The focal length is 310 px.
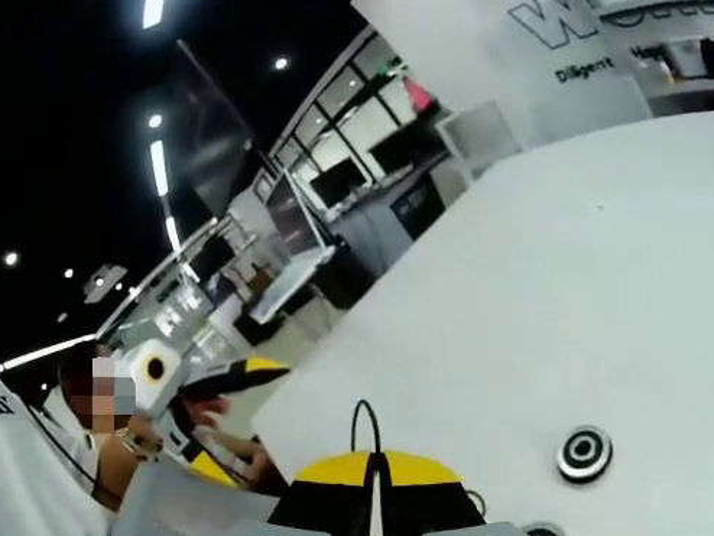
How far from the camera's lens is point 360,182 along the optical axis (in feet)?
9.90

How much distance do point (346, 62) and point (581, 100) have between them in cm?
269.0

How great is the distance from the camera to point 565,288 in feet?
1.01

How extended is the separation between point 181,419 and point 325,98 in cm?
440.6

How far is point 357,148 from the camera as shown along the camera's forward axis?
4.11 meters

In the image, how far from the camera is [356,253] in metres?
2.71

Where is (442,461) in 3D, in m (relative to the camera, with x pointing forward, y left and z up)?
(0.227, -0.076, -0.173)

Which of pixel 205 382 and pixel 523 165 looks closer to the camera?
pixel 205 382

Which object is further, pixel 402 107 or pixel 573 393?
pixel 402 107

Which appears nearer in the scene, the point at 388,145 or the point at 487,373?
the point at 487,373

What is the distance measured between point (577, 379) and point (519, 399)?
0.06m

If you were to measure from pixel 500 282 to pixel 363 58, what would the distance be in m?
3.74

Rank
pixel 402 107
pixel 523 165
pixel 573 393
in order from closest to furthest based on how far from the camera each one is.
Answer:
pixel 573 393 < pixel 523 165 < pixel 402 107

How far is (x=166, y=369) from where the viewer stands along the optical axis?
0.860ft

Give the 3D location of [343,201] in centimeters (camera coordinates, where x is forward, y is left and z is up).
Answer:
(290.5, 13.6, 64.4)

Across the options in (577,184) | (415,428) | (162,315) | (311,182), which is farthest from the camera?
(162,315)

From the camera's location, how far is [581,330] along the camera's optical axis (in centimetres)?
24.4

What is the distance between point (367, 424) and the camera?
333 millimetres

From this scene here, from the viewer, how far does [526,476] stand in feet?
0.54

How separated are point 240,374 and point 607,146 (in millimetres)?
926

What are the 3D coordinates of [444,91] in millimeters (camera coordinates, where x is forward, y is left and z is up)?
(2193, -699, 1510)

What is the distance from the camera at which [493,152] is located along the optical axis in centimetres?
166.6

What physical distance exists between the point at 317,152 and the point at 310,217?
432.3cm
